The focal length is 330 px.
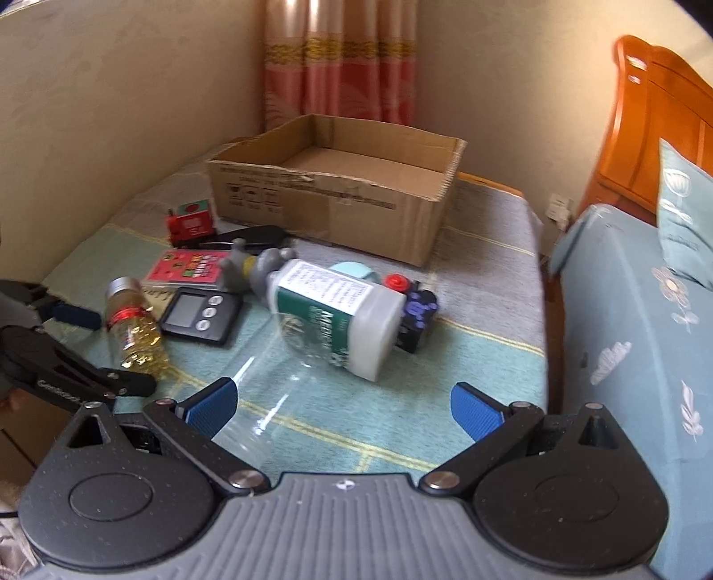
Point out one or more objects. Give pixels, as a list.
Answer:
- blue sheet (633, 335)
- red knob (396, 283)
- clear plastic bottle (268, 393)

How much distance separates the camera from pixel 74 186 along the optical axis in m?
0.318

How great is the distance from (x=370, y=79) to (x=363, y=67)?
3.7 cm

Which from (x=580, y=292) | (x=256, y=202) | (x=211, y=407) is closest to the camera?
(x=211, y=407)

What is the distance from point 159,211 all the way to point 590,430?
48.2 cm

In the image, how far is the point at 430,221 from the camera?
0.278 meters

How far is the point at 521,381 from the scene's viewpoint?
0.774 feet

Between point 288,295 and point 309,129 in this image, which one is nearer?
point 288,295

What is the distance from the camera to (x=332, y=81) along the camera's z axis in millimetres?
586

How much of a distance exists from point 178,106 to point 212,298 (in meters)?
0.410

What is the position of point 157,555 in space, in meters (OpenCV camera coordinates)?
(-0.028, 0.037, 0.033)

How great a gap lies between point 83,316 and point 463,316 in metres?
0.347

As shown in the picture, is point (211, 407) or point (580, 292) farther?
point (580, 292)

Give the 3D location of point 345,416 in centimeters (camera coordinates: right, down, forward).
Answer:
(0.0, 7.4, 21.6)

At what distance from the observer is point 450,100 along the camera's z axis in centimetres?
93.9

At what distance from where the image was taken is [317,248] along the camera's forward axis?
1.113ft

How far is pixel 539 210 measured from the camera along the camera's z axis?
3.530 ft

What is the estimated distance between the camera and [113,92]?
0.310m
